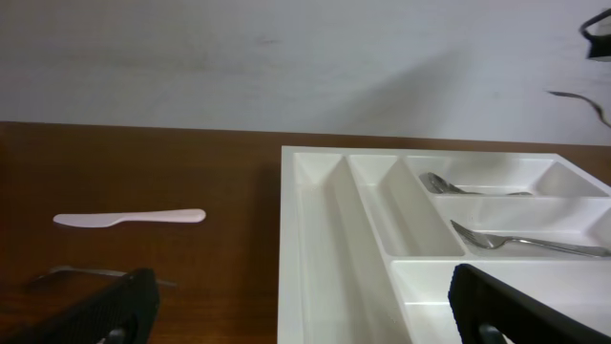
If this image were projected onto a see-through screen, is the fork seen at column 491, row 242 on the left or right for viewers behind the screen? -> left
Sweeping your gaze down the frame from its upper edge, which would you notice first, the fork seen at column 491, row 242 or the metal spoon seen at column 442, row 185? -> the metal spoon
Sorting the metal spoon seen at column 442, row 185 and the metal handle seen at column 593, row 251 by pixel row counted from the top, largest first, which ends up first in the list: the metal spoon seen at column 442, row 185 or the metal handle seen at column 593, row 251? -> the metal handle
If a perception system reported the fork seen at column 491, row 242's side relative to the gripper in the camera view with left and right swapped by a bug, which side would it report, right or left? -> left
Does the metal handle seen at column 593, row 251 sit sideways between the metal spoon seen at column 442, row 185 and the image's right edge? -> yes
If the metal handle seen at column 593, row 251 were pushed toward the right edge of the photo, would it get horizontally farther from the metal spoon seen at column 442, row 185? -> yes
